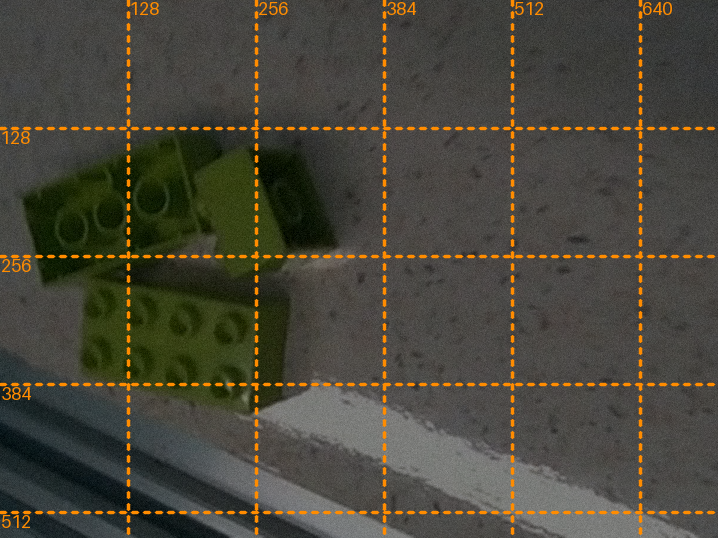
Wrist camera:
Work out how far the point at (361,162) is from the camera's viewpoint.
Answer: 27.2cm.
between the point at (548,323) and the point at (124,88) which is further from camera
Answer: The point at (124,88).
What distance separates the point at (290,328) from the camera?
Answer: 28.4cm.
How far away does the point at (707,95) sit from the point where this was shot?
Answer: 23.0cm.
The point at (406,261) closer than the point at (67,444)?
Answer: Yes.
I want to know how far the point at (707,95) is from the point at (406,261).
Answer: 9.2cm.
